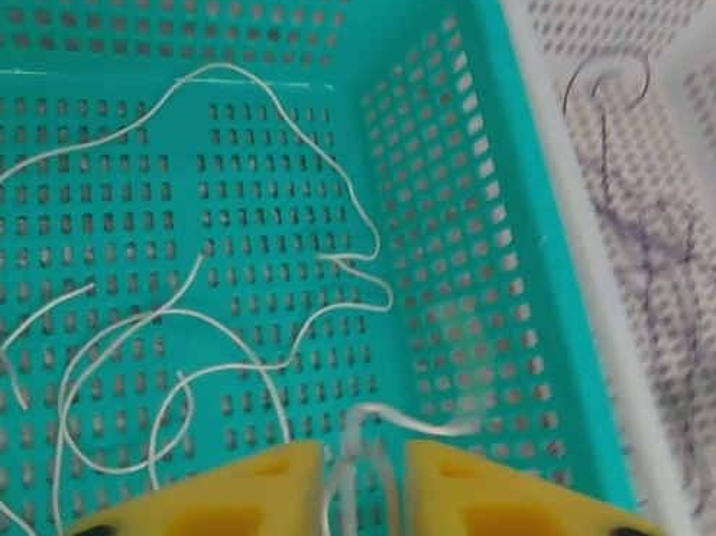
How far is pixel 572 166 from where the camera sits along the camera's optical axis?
0.772 feet

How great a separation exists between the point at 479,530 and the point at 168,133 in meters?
0.262

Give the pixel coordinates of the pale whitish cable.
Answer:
(220, 65)

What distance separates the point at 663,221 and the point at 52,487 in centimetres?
38.6

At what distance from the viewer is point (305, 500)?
0.072 metres

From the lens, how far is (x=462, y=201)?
10.09 inches

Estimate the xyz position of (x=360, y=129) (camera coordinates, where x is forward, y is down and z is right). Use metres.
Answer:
(0.320, -0.078, 0.002)

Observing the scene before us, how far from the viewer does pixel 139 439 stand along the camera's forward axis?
242 millimetres

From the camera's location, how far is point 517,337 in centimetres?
22.9

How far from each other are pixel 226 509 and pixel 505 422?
0.605 feet

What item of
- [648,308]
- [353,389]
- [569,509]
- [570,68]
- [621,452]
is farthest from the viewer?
[570,68]

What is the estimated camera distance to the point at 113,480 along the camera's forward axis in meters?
0.234

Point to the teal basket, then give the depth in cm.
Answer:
(463, 100), 25.4 cm

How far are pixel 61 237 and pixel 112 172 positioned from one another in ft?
0.129

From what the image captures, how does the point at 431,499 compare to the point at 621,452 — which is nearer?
the point at 431,499

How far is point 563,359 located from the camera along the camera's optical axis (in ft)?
0.692

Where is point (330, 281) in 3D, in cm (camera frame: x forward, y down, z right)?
(29.3, 0.7, -1.4)

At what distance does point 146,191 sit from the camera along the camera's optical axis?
0.276m
